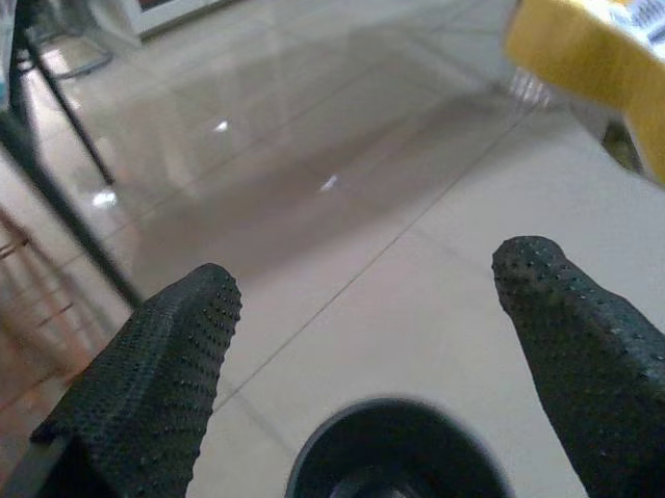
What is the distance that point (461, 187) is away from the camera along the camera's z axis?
1071 millimetres

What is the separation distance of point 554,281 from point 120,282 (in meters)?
0.698

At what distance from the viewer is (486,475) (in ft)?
1.586

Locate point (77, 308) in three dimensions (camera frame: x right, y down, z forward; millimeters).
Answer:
(-528, 123, 883)

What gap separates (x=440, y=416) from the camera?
20.49 inches

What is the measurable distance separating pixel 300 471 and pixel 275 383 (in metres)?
0.317

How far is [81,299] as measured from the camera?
89.6cm

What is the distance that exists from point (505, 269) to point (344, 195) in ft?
3.200

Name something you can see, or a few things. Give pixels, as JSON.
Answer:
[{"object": "bin", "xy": [400, 455]}]

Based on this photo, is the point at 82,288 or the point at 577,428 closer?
the point at 577,428

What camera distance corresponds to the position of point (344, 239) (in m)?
0.984

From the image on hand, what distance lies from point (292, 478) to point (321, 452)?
80mm

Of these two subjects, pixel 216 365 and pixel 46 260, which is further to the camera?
pixel 46 260

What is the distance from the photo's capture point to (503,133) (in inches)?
46.96

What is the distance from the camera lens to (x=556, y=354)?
75 mm

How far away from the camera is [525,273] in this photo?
90mm

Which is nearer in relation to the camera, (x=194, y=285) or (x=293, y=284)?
(x=194, y=285)

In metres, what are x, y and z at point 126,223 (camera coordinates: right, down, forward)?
(-0.496, -0.062, 1.027)
